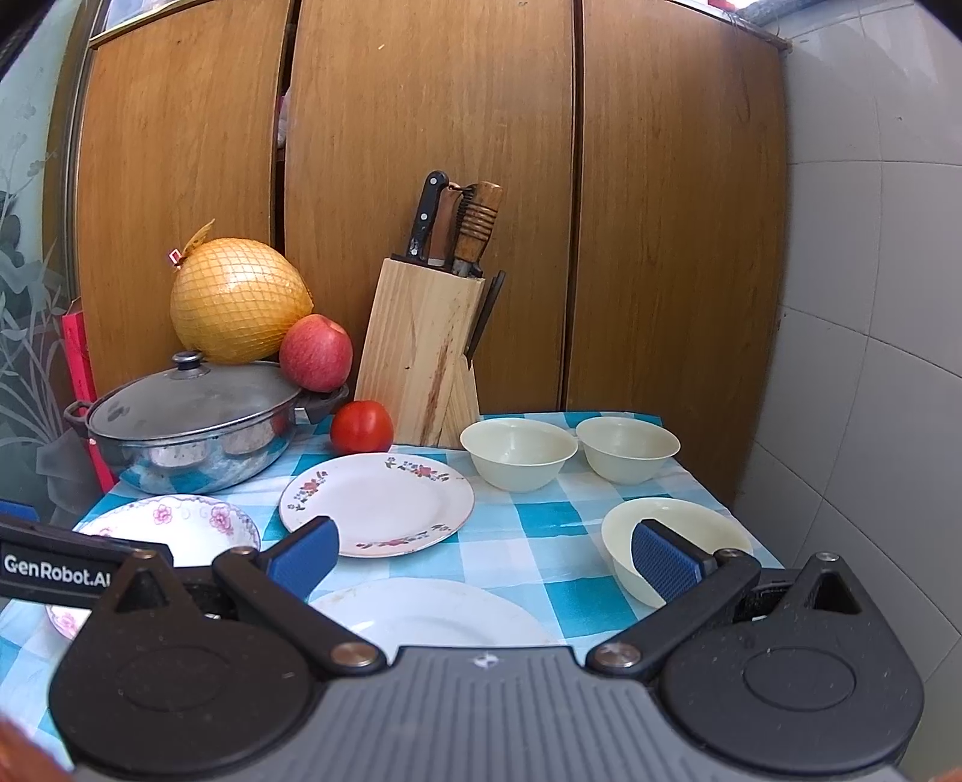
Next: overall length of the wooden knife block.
About 204 mm.

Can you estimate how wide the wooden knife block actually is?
About 118 mm.

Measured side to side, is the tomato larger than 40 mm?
Yes.

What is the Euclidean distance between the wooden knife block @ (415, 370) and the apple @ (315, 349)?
About 118 mm.

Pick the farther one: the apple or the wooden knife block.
The wooden knife block.

